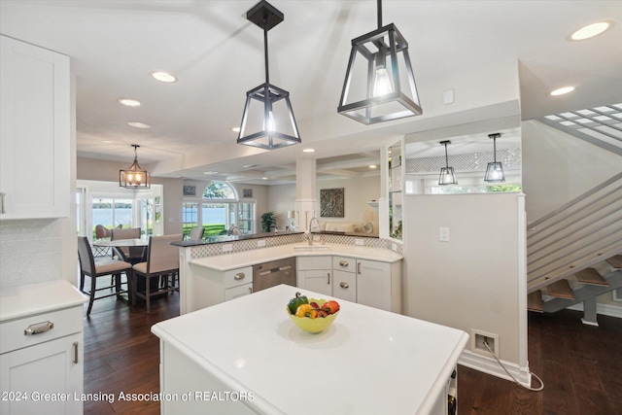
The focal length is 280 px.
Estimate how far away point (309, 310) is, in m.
1.18
